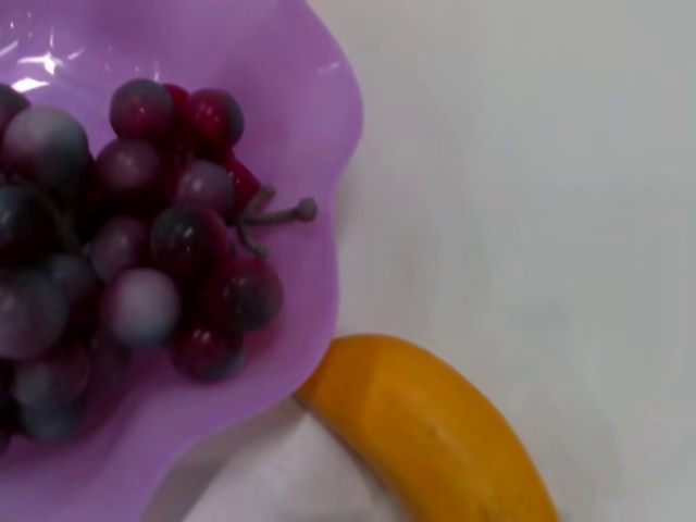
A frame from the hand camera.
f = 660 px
lens-to-spot at (12, 227) distance: 0.151 metres
the spot at (27, 327) → the spot at (12, 227) length: 0.027 metres
depth reading for the spot at (545, 225): 0.231 metres
